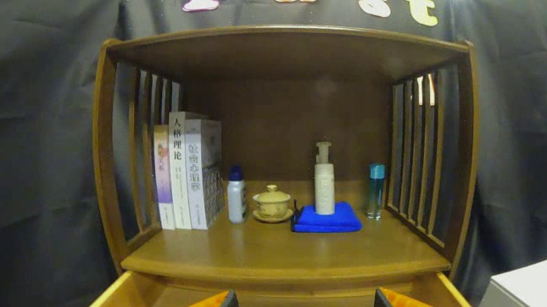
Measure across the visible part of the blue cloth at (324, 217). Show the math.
Physical size: about 12.7 cm
Edge pixels: (298, 217), (357, 217)
Apparent size = 357 - 298 = 59 px
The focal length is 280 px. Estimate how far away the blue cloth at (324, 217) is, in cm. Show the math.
Distance = focal length * physical size / apparent size = 280 * 12.7 / 59 = 60.3 cm
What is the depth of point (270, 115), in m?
0.665
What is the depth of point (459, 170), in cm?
37.7
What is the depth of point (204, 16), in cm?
97.5
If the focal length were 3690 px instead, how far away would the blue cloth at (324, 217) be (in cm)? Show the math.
Distance = focal length * physical size / apparent size = 3690 * 12.7 / 59 = 794.3 cm
